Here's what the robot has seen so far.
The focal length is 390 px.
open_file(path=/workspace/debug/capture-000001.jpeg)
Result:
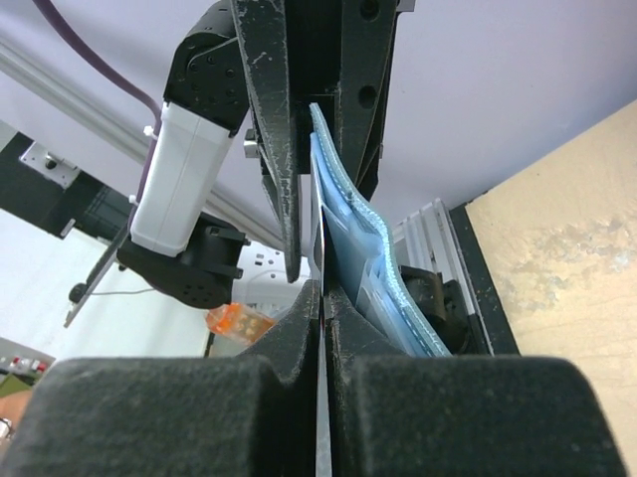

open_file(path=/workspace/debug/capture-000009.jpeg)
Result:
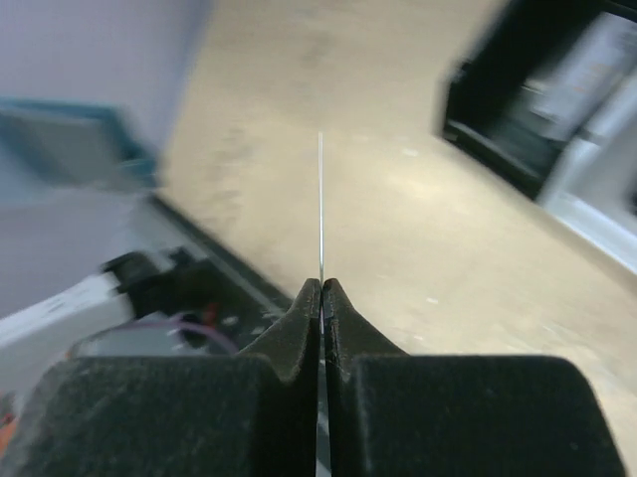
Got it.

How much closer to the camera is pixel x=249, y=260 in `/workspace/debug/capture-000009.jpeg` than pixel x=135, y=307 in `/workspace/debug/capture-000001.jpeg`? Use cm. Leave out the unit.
221.5
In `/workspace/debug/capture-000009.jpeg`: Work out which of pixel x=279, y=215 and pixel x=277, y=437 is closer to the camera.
pixel x=277, y=437
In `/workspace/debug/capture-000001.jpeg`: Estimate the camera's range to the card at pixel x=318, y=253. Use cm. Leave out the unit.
15.0
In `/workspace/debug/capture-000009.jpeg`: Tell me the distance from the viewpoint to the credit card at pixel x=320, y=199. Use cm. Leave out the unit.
50.3
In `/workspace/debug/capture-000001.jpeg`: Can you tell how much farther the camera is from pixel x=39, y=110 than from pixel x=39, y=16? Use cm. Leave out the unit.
28.3
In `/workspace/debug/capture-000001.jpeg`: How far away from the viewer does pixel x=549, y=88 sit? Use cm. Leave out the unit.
57.6
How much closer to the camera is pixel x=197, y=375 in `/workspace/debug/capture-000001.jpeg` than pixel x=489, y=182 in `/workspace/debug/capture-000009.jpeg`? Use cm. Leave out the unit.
35.3
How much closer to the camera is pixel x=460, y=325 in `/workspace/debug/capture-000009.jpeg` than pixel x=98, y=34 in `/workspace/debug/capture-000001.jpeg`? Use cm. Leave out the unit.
15.0
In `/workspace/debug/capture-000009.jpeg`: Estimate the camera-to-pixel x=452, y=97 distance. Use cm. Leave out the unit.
34.4
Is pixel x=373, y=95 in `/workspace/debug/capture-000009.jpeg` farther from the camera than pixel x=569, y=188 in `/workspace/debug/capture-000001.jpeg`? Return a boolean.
False
